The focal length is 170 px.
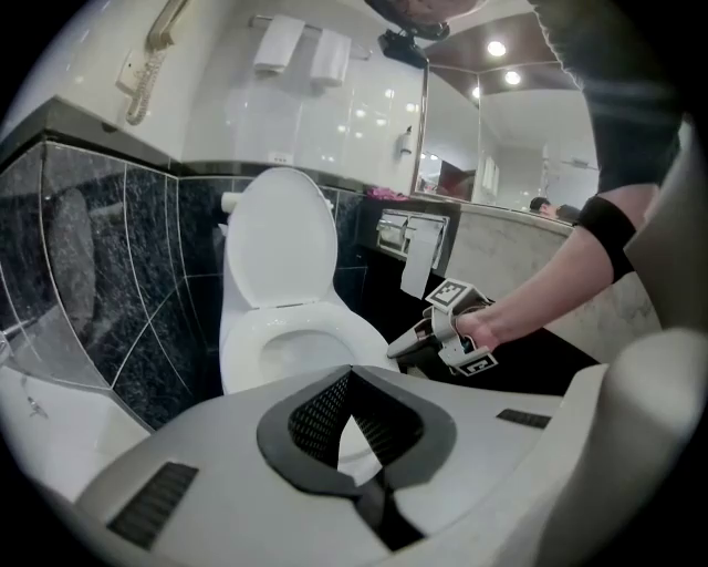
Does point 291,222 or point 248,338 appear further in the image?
point 291,222

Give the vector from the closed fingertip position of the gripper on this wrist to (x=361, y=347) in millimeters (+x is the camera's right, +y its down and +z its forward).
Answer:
(19, 120, 309)

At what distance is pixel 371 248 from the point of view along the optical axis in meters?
0.791

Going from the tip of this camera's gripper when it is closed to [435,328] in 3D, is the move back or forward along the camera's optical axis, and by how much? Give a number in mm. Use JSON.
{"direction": "forward", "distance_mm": 127}

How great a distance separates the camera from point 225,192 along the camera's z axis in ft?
1.715

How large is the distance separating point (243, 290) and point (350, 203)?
2.071ft

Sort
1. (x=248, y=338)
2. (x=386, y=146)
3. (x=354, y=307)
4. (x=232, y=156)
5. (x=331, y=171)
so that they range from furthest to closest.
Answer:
(x=354, y=307)
(x=386, y=146)
(x=331, y=171)
(x=232, y=156)
(x=248, y=338)

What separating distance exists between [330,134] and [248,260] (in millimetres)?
660

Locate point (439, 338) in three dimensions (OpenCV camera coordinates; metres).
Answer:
(0.134, 0.087, 0.229)

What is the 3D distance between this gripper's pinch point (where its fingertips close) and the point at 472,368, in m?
0.200

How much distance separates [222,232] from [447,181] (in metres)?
1.219

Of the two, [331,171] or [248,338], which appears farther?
[331,171]

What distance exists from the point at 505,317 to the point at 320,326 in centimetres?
44.6

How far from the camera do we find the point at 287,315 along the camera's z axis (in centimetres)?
48.3

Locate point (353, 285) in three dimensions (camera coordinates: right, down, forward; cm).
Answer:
(1.5, 2.6, 101.5)

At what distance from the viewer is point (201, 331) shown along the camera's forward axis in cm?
66.5

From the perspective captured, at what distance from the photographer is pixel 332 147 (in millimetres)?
646

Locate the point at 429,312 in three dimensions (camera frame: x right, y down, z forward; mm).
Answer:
(140, 57, 278)

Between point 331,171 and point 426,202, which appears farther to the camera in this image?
point 331,171

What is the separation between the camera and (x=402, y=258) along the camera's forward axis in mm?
624

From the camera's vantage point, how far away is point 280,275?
1.692 ft

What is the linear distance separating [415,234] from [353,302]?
64.0 centimetres

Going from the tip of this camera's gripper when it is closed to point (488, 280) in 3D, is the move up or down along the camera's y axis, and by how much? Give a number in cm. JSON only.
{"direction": "up", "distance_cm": 5.4}

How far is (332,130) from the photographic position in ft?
1.993

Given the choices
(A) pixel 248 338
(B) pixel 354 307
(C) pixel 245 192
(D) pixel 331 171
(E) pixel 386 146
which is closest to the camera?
(A) pixel 248 338

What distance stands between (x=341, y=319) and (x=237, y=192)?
0.638 m

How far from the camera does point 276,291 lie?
51.3cm
